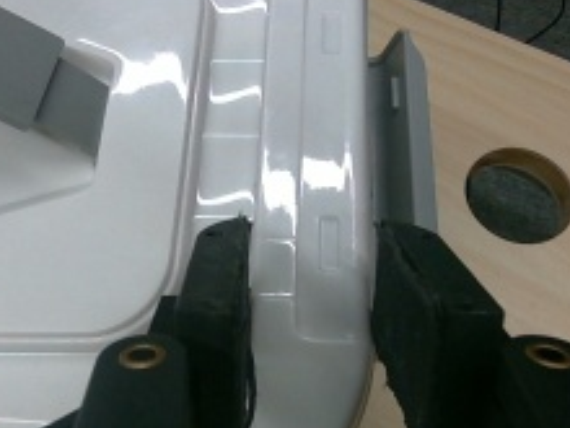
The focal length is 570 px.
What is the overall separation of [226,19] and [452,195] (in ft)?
0.452

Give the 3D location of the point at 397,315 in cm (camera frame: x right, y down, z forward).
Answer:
(1.8, 1.6, 8.9)

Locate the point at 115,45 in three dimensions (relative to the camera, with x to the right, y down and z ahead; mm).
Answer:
(-57, -56, 188)

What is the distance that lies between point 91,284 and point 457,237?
16.7 cm

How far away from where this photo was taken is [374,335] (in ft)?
0.333

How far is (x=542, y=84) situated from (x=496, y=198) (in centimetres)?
6.6

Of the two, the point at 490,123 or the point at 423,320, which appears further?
the point at 490,123

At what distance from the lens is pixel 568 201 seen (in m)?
0.268

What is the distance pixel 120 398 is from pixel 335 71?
0.109 meters

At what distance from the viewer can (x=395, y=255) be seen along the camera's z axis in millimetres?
92

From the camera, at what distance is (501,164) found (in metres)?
0.282

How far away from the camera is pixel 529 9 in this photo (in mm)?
1146

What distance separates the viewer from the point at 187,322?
0.075 meters

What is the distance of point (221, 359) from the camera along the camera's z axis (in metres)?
0.075

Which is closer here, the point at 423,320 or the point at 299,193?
the point at 423,320

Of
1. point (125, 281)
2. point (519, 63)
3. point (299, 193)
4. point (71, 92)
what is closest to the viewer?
point (299, 193)

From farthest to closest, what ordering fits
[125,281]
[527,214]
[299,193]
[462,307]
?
[527,214], [125,281], [299,193], [462,307]

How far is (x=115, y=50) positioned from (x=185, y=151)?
0.048 metres

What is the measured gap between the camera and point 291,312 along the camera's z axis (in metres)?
0.109

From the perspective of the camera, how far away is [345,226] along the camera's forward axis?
0.118m

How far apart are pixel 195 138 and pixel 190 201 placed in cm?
2.0

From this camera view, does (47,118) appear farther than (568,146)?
No

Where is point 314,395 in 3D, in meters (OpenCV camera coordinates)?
(0.005, 0.032, 0.099)
